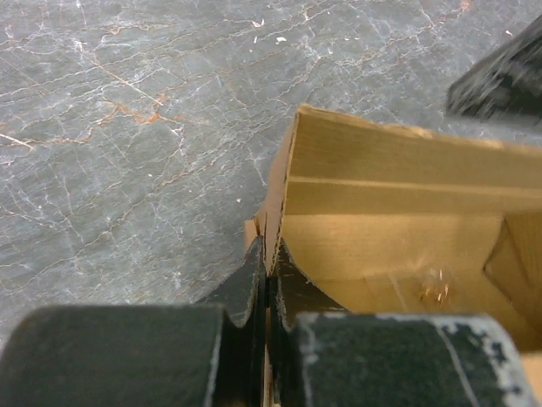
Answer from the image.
| the point at (444,74) depth estimate | 0.328 metres |
| deeper of the point at (50,62) and the point at (511,82) | the point at (50,62) |
| measured distance the point at (50,62) to the point at (444,74) | 0.340 metres |
| dist the point at (212,65) to the point at (173,159) | 0.088 metres |
| depth at the point at (173,159) | 0.242 metres |
| distance from camera to the point at (212,65) | 0.274 metres |
| camera-to-point at (82,293) distance | 0.202 metres |
